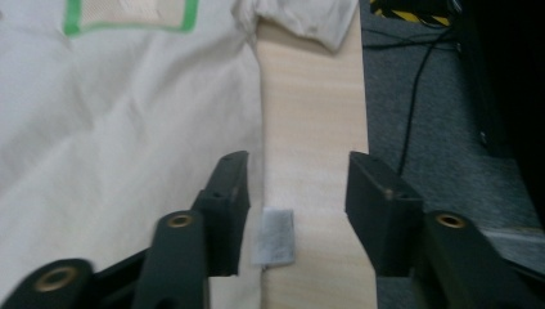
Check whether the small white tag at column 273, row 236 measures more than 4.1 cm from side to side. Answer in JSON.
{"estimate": false}
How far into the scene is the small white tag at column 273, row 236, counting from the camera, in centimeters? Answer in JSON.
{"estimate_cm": 14.7}
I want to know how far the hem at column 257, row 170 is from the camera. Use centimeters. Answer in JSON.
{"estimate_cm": 16.1}
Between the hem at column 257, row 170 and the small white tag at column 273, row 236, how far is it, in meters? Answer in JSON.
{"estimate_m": 0.038}
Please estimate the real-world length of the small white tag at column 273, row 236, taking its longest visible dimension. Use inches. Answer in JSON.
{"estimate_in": 1.1}
